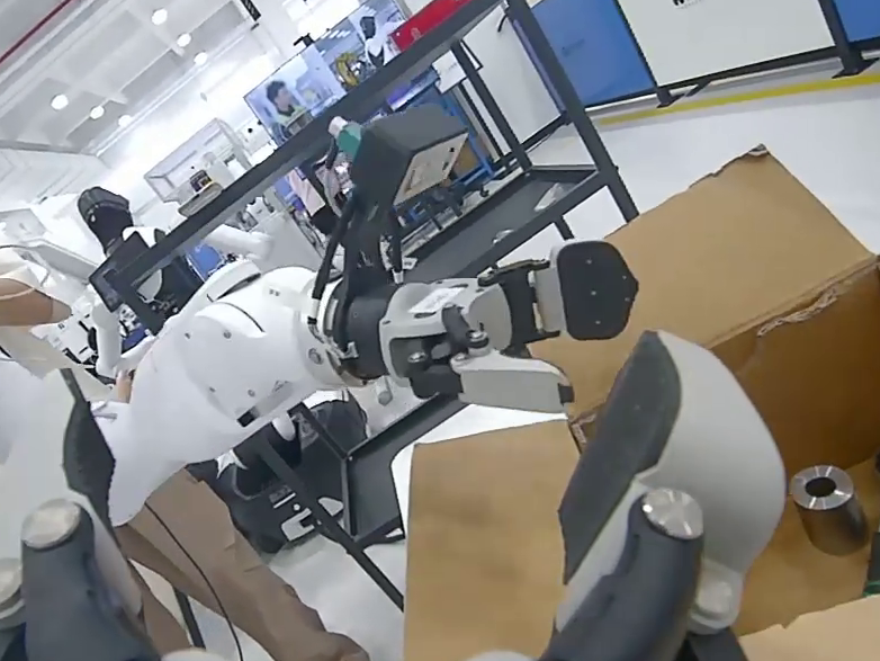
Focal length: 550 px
Fingers open to 0.06m. Is the short metal cylinder too wide for them? (yes/no) Answer: no
For horizontal centring in the photo, must the short metal cylinder travel left or right? Answer: left
